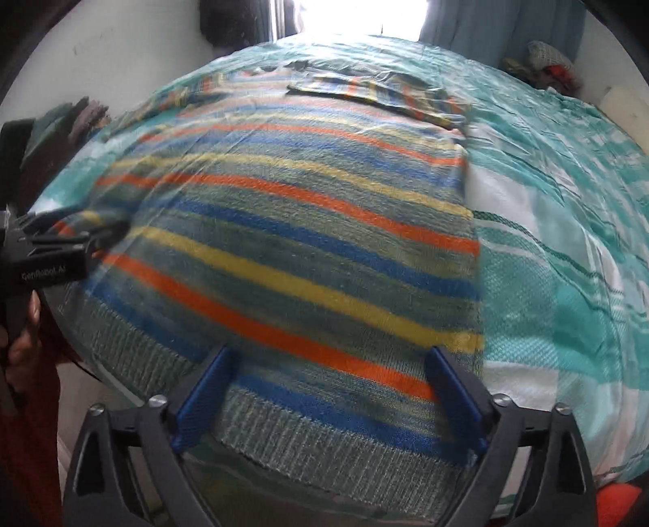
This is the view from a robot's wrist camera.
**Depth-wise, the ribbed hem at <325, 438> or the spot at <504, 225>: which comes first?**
ribbed hem at <325, 438>

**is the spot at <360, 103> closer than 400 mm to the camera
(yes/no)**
yes

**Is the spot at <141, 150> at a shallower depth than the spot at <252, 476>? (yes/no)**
no

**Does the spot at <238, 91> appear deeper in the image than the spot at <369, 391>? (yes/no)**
yes

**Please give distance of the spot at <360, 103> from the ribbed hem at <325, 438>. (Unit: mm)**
298

